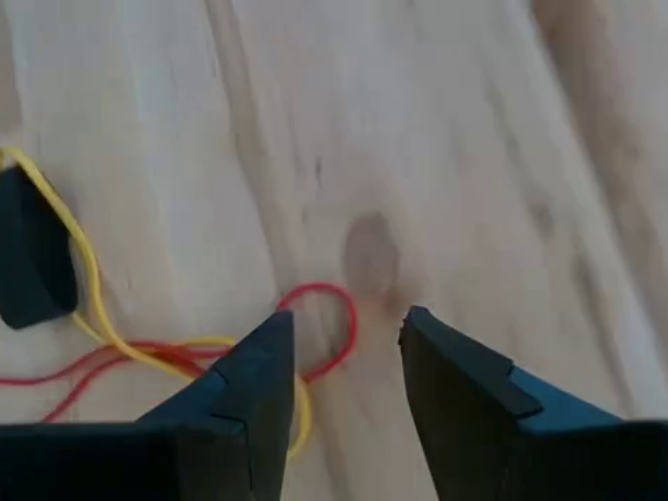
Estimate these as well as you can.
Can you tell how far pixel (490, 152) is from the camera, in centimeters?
13.3 centimeters
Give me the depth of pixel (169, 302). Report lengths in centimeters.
14.7 centimeters
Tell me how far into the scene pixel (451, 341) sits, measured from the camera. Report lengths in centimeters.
8.6 centimeters
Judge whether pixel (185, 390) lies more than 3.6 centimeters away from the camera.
yes
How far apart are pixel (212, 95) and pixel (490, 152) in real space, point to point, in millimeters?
92 millimeters
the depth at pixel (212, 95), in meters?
0.153 meters
